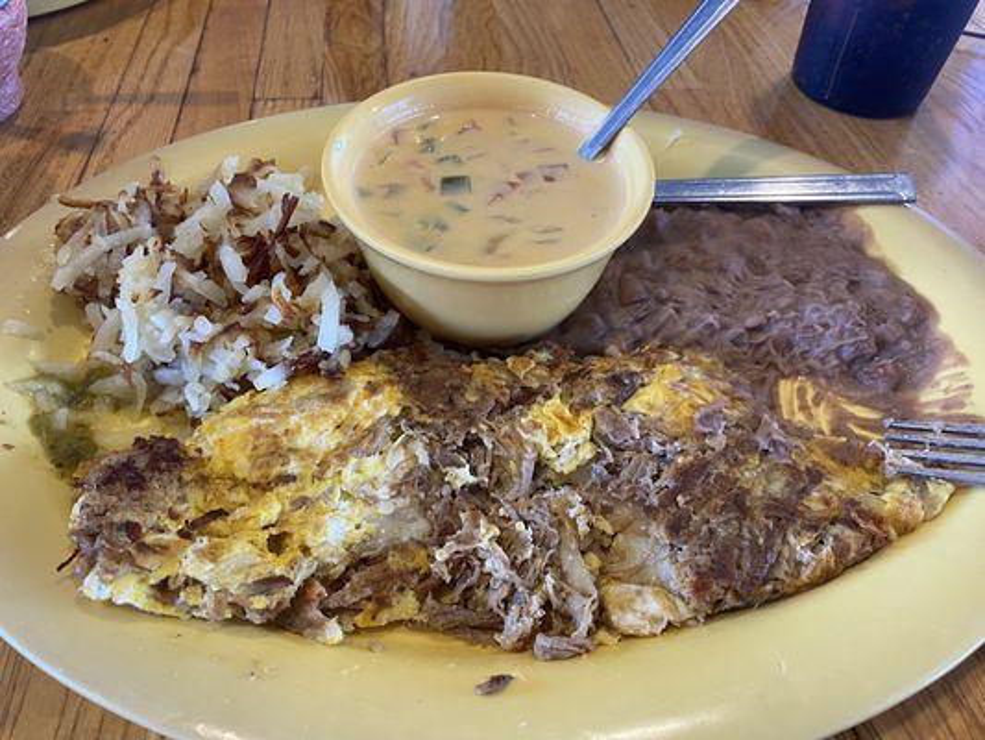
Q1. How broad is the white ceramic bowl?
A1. The width across the white ceramic bowl works out to 0.090 metres.

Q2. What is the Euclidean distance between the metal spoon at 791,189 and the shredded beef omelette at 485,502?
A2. The straight-line distance between the metal spoon at 791,189 and the shredded beef omelette at 485,502 is 0.171 metres.

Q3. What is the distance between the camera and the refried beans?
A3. Measured from the camera, the refried beans is 0.417 metres away.

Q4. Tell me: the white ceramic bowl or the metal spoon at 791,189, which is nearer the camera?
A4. Of the metal spoon at 791,189 and the white ceramic bowl, the one nearer the lens is the white ceramic bowl.

